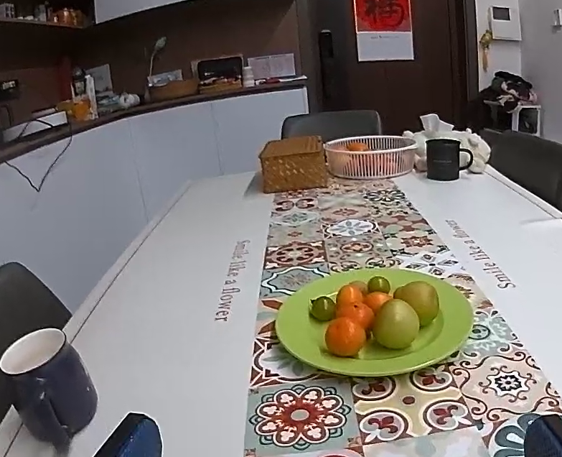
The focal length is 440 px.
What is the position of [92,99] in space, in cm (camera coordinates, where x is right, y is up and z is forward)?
(-84.6, 58.9, 179.0)

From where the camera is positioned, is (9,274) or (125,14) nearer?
(9,274)

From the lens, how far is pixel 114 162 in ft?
6.109

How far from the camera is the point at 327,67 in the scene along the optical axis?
243.1cm

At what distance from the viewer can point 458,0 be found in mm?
2178

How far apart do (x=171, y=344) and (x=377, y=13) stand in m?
2.376

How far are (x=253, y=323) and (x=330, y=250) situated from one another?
0.735 feet

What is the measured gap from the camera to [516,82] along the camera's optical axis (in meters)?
2.068

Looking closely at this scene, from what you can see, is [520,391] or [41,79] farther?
[41,79]

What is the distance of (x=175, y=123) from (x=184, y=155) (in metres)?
0.168

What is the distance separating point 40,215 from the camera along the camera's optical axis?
49.93 inches

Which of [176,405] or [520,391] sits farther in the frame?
[176,405]

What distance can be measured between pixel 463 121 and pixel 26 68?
2.363 meters

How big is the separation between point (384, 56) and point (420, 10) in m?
0.369

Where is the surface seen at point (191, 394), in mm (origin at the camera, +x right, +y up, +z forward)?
(-93, -161, 413)

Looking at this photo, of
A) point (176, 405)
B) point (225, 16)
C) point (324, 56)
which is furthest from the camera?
point (324, 56)

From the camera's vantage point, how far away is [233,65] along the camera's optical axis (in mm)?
2208

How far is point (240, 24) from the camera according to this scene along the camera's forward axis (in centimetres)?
218.6

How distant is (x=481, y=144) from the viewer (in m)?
1.136

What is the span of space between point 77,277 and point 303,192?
900 mm

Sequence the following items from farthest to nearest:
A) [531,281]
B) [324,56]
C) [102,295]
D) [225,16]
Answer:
[324,56], [225,16], [102,295], [531,281]

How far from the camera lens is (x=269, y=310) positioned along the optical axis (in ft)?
1.805

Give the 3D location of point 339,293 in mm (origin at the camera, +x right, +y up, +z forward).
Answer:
(66, -73, 494)
